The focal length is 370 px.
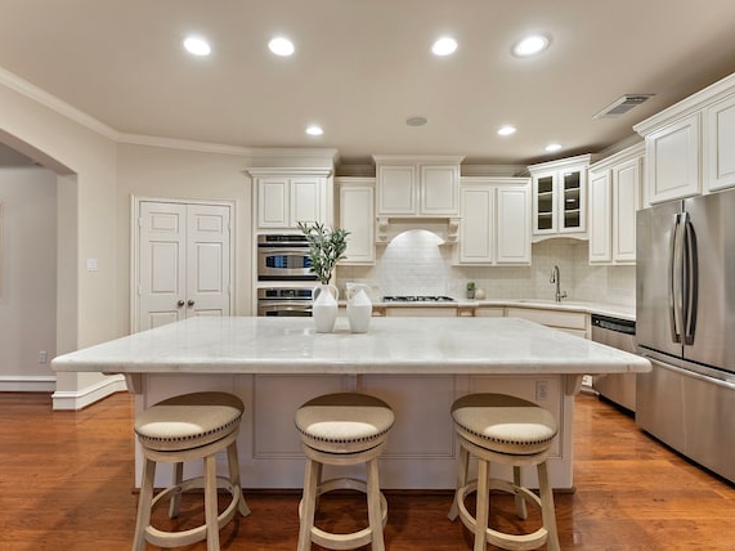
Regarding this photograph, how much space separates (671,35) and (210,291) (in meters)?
4.41

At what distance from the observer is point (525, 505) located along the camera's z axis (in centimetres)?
196

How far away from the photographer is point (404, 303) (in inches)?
167

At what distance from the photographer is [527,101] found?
3.09 meters

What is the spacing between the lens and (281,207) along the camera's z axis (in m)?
4.28

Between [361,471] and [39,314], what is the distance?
386cm

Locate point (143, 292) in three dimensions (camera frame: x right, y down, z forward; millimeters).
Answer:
(-2401, 186, 3958)

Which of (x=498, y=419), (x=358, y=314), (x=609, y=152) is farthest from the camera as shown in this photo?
(x=609, y=152)

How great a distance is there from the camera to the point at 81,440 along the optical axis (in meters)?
2.75

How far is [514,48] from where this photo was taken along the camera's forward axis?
2364 millimetres

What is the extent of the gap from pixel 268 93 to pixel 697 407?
12.4ft

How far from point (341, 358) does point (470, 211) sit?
3634 mm

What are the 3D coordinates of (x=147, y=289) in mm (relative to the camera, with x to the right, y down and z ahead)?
(-2368, 145, 3974)

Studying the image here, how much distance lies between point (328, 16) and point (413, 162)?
2.55m

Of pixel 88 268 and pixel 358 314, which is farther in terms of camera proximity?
pixel 88 268

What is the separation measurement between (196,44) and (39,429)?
3.17m

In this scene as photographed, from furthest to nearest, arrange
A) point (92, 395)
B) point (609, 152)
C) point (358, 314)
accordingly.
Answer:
point (609, 152), point (92, 395), point (358, 314)

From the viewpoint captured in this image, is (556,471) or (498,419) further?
(556,471)

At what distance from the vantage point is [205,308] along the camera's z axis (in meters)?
4.18

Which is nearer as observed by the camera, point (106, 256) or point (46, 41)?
point (46, 41)

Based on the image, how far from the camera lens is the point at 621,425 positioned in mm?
3125

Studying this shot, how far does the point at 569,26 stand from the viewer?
7.05ft

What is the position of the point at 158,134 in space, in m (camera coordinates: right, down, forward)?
(-2.20, -1.49, 3.90)
